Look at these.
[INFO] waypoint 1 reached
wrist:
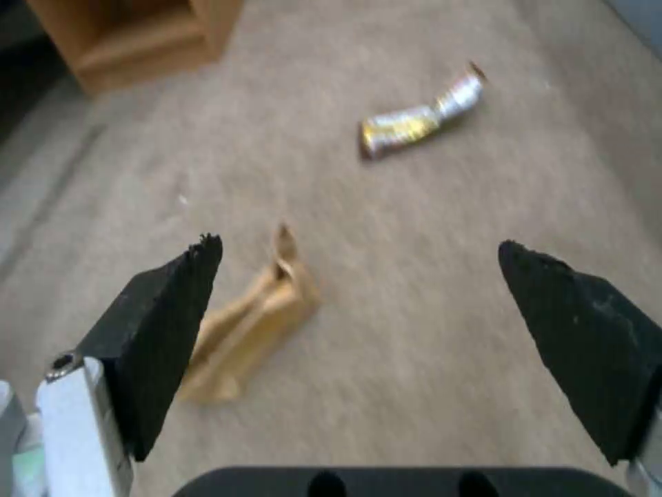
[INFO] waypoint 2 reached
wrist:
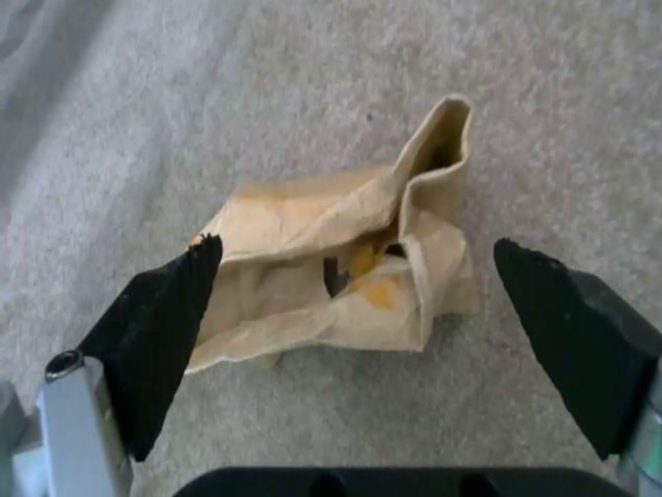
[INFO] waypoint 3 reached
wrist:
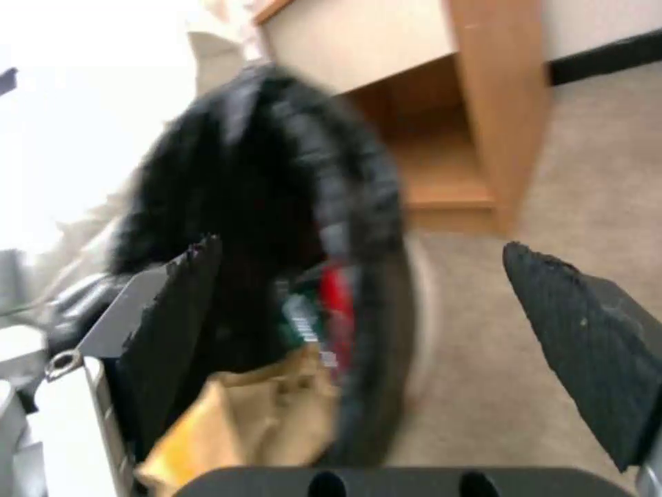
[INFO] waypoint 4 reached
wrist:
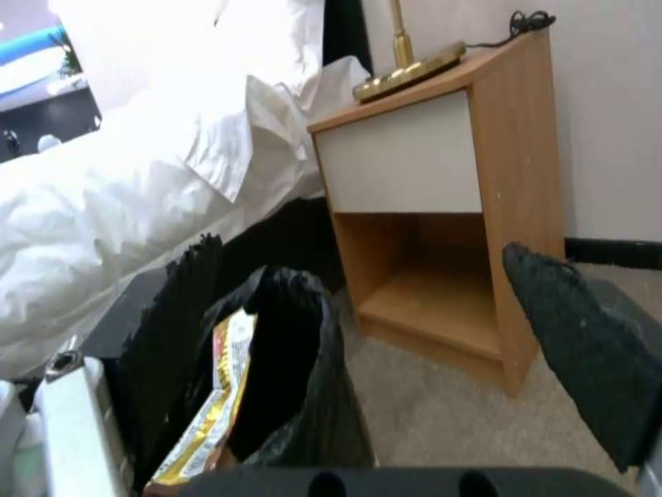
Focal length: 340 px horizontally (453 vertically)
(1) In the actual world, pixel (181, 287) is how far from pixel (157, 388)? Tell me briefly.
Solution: Estimated: 0.8 inches.
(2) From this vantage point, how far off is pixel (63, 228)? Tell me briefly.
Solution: About 21.0 inches from the camera.
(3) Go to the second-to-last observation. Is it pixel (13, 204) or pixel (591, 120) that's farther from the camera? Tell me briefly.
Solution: It would be pixel (591, 120).
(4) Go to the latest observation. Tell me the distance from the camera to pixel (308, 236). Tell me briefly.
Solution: It's 35.8 inches away.
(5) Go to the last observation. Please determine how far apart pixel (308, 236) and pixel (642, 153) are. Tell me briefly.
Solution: Estimated: 29.2 inches.
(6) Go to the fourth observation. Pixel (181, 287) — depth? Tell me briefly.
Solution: The depth is 3.8 inches.
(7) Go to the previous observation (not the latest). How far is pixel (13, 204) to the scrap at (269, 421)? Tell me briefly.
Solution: Best guess: 19.0 inches.
